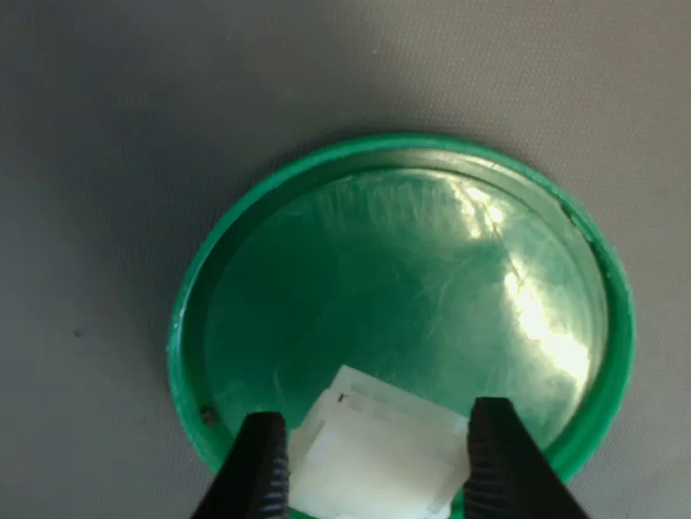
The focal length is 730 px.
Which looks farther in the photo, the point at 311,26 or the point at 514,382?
the point at 514,382

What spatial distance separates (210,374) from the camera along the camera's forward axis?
153 millimetres

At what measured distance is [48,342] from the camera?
5.86 inches

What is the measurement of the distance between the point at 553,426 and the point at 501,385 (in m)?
0.02

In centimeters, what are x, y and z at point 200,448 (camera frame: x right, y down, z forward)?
(-3.1, 4.0, 15.4)

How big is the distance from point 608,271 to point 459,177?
0.04 meters

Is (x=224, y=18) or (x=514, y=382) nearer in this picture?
(x=224, y=18)

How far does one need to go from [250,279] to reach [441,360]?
44 mm

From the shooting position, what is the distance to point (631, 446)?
0.16 m

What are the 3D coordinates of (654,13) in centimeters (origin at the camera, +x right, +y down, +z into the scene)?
(5.5, -4.4, 13.2)

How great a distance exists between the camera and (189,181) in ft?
0.46

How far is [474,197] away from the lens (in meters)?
0.14

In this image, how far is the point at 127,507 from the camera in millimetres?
164

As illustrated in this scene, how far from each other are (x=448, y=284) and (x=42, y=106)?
0.08 metres

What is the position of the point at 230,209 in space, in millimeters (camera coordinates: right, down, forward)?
(-22, -10, 139)

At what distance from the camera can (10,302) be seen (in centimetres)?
14.5

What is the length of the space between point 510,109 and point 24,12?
88mm

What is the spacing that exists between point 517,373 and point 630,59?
66mm

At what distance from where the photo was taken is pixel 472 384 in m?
0.16

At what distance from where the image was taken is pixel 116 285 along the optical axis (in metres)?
0.15
